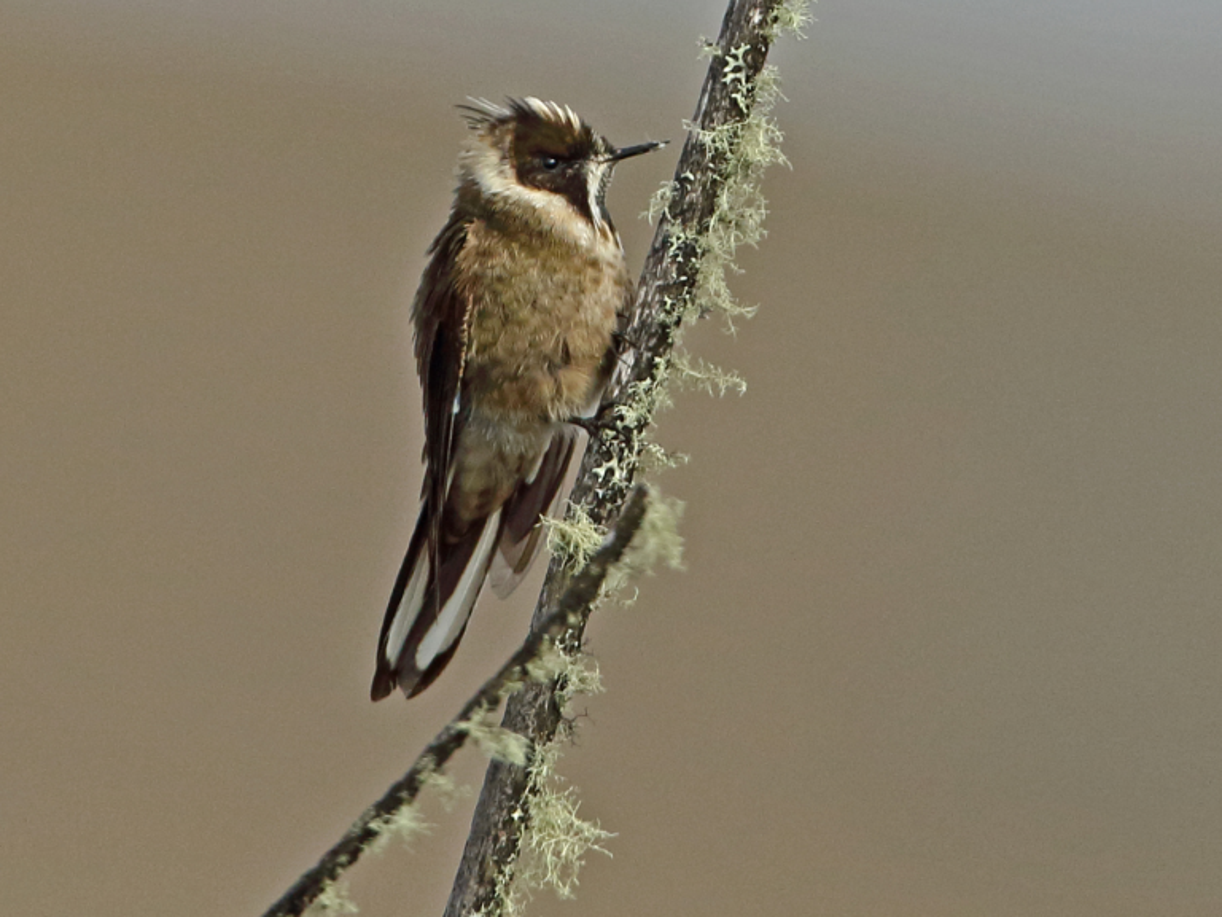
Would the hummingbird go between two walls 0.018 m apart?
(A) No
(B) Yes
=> A
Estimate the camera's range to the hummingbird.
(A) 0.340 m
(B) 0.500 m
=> A
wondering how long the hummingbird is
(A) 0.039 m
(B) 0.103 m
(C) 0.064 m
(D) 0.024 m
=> B
